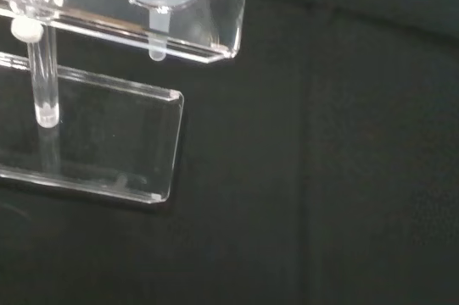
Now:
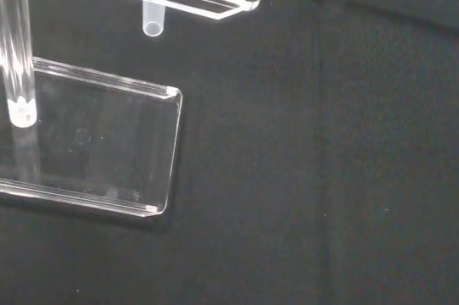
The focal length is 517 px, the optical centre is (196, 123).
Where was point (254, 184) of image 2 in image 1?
[245, 175]
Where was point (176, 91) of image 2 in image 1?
[179, 94]
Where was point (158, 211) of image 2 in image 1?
[162, 199]
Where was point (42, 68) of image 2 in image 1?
[64, 74]
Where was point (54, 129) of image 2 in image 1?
[73, 127]
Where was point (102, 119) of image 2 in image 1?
[114, 118]
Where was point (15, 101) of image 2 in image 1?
[41, 106]
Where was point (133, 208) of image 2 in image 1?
[141, 196]
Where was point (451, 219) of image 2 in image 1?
[418, 207]
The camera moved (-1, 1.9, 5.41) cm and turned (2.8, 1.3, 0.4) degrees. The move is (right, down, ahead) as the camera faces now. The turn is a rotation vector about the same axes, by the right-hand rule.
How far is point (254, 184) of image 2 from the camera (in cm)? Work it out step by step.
Same point in image 1: (245, 175)
Lens distortion: small
Without the rotation = (245, 175) rotated by (-2.8, -1.3, -0.4) degrees = (234, 200)
Parallax in x = 234 - 254 = -20 px
Pixels from centre = 234 - 196 = 38 px
Depth = (focal length * move right - pixels from centre * move ahead) / parallax = (517 * (-1) - 38 * 5.41) / (-20) = (-517 - 205.58) / (-20) = -722.58 / (-20) = 36.1 cm
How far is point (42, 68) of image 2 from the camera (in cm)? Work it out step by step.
Same point in image 1: (64, 74)
Lens distortion: small
Without the rotation = (64, 74) rotated by (-2.8, -1.3, -0.4) degrees = (52, 100)
Parallax in y = 100 - 68 = 32 px
Pixels from centre = 100 - 123 = -23 px
Depth = (focal length * move down - pixels from centre * move ahead) / parallax = (517 * 1.9 - (-23) * 5.41) / 32 = (982.3 - (-124.43)) / 32 = 1106.73 / 32 = 34.6 cm
